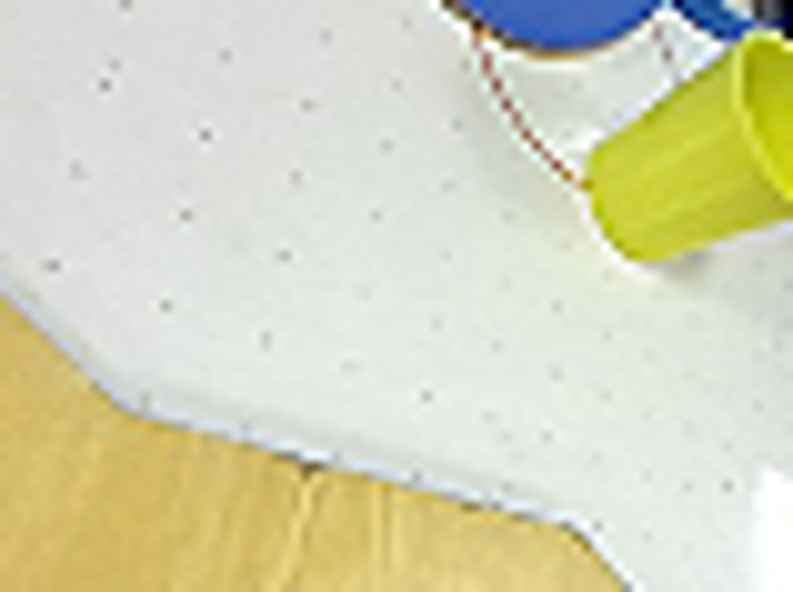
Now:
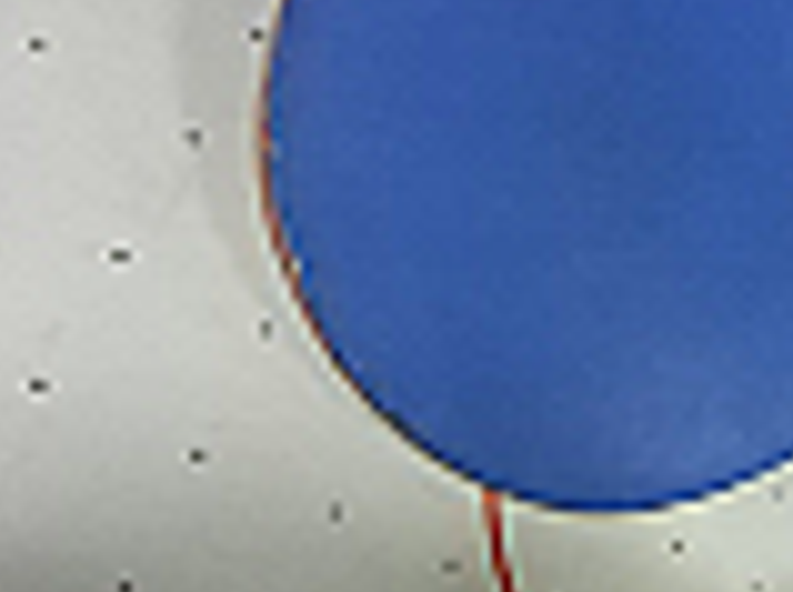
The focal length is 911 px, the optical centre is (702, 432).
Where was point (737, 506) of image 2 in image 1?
[604, 68]
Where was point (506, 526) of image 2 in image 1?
[484, 52]
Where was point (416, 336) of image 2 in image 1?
out of view
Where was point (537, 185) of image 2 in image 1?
out of view
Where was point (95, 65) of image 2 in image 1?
out of view
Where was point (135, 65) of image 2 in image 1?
out of view
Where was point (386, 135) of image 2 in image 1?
out of view
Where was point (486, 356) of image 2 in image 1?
out of view
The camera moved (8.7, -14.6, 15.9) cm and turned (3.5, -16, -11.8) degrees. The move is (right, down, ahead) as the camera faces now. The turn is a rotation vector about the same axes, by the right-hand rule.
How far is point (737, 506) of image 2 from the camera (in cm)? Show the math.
Same point in image 1: (604, 68)
Lens distortion: small
Without the rotation = (604, 68) rotated by (-3.5, 16, 11.8) degrees = (929, 138)
Disparity in y = 138 - 506 = -368 px
Pixels from centre = 138 - 432 = -294 px
Depth = (focal length · move down - pixels from centre · move ahead) / disparity = (911 · (-14.6) - (-294) · 15.9) / (-368) = (-13300.6 - (-4674.6)) / (-368) = -8626 / (-368) = 23.4 cm
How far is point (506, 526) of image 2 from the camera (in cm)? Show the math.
Same point in image 1: (484, 52)
Lens distortion: small
Without the rotation = (484, 52) rotated by (-3.5, 16, 11.8) degrees = (816, 112)
Disparity in y = 112 - 526 = -414 px
Pixels from centre = 112 - 432 = -320 px
Depth = (focal length · move down - pixels from centre · move ahead) / disparity = (911 · (-14.6) - (-320) · 15.9) / (-414) = (-13300.6 - (-5088)) / (-414) = -8212.6 / (-414) = 19.8 cm
